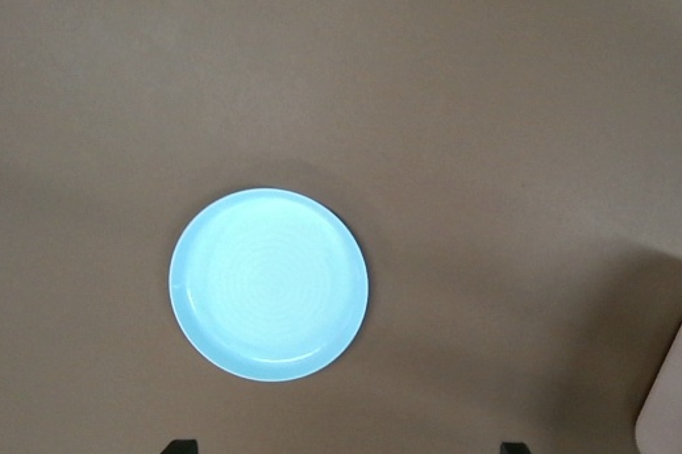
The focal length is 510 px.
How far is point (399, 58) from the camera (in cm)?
46.2
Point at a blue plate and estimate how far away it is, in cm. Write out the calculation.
Pixel: (266, 273)
Edge pixels: (170, 284), (367, 284)
Span in pixels = 367 - 170 = 197 px
Physical span ≈ 18.5 cm
Depth = focal length × physical span / span in pixels = 510 × 18.5 / 197 = 47.9 cm
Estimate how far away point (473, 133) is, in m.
0.479
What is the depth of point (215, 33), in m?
0.451
